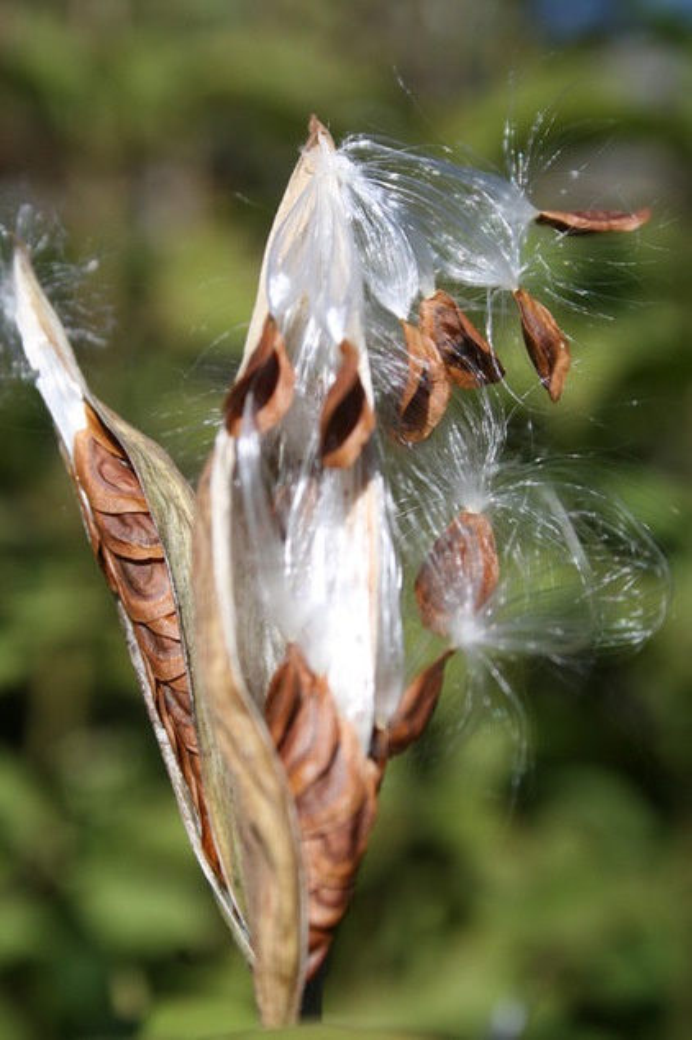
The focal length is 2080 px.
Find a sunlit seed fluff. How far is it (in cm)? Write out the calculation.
Pixel: (538, 547)
Edges: (427, 445), (637, 645)
Apparent size = √((637 - 427)² + (645 - 445)²) = 290 px
Real size ≈ 2.1 cm
Depth = focal length × real size / apparent size = 2080 × 2.1 / 290 = 15.1 cm
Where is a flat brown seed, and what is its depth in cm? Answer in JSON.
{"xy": [458, 571], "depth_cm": 14.0}
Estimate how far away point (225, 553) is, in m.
0.125
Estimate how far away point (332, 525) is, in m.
0.133
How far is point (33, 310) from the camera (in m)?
0.148
